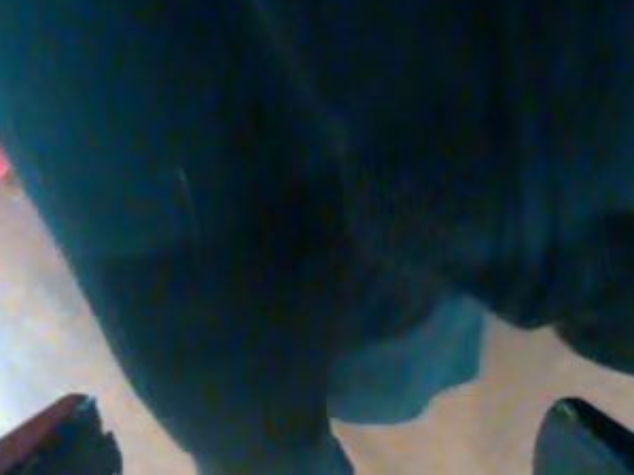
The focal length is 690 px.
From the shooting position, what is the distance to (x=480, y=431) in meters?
0.300

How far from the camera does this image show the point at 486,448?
11.71 inches

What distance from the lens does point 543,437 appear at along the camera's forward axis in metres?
0.096

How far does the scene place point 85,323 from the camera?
0.336 metres
